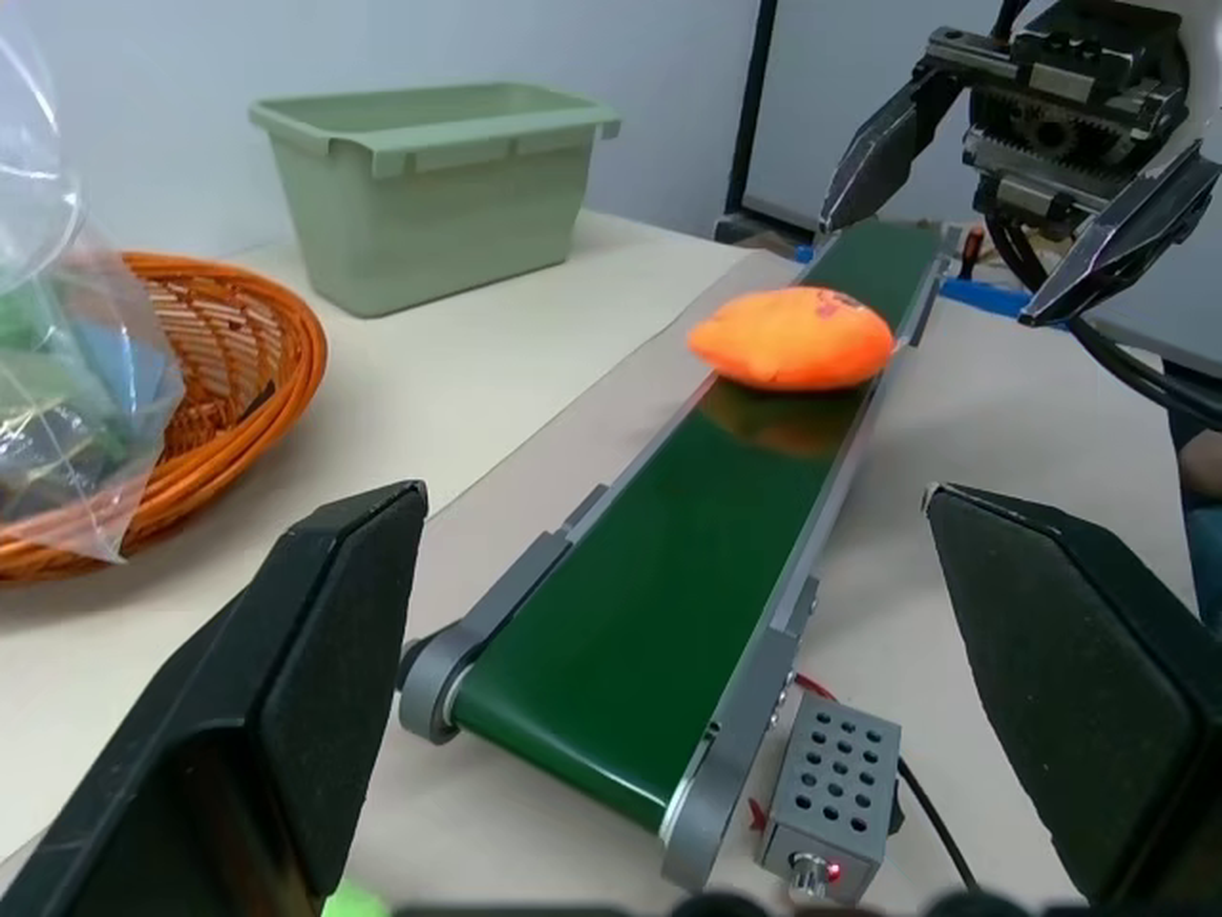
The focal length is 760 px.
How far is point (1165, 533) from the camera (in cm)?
43.9
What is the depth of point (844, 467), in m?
0.355
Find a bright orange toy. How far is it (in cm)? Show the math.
Position in the image: (787, 339)
Opposite edges: (688, 339), (894, 339)
Apparent size = 894 - 688 = 206 px
True size ≈ 10.5 cm
Depth = focal length × true size / apparent size = 760 × 10.5 / 206 = 38.7 cm
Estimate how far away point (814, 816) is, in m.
0.247
